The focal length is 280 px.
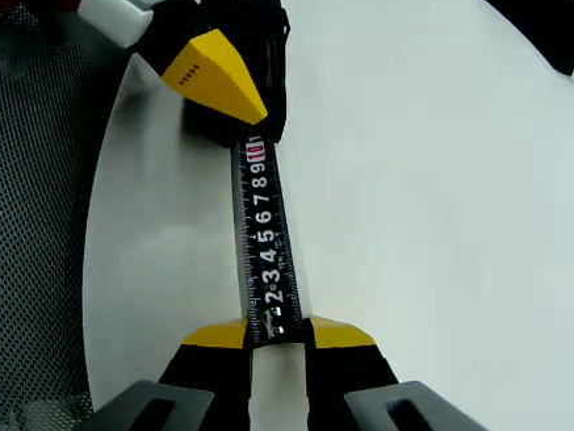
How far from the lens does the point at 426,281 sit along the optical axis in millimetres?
140

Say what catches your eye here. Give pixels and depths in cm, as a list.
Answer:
- case (256, 9): 10.6 cm

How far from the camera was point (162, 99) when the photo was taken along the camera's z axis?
0.182 metres

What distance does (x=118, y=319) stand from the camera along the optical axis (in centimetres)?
12.8

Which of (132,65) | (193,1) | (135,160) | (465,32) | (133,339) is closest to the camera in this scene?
(193,1)

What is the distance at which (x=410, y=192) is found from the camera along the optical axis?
0.159 metres

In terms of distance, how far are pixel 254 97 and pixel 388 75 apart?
137 millimetres

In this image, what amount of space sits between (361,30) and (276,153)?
0.544 feet

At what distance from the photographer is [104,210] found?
0.150 meters

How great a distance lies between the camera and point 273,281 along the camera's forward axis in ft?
0.419

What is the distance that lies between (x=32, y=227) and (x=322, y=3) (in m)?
0.336

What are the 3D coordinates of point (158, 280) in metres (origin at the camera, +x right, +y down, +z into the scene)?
(-0.069, 0.037, 0.138)

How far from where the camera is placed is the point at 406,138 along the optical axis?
0.173 m

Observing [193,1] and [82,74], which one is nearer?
[193,1]

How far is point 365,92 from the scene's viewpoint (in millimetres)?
187

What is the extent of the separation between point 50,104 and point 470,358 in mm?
332

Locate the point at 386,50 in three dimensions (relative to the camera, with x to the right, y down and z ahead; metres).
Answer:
(0.092, -0.144, 0.207)
